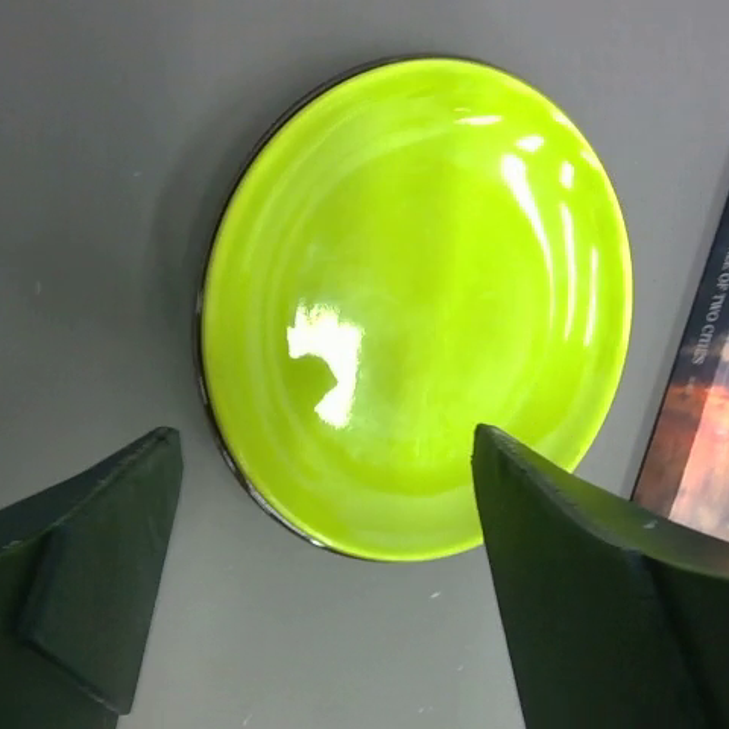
### Which direction, right or left, takes the gripper farther from the lime green plate at x=419, y=272?
left

### If the lime green plate at x=419, y=272 were picked up and set down at the book, which way would it have moved across the image: left or right?
right

### The lime green plate at x=419, y=272 remains still. In the picture, must the book travel down or up to get to it?
up

